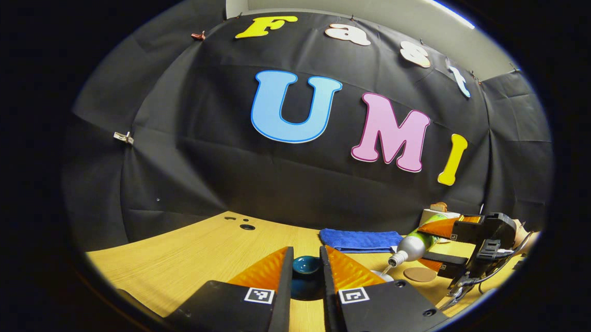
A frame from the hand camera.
the point at [248, 60] z distance from camera = 54 cm
viewer distance to the point at [313, 167] = 58 cm
distance from camera to the point at [203, 222] = 43 cm
the point at [219, 143] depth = 57 cm
the point at [388, 80] depth estimate = 57 cm
the point at [209, 171] depth value = 58 cm
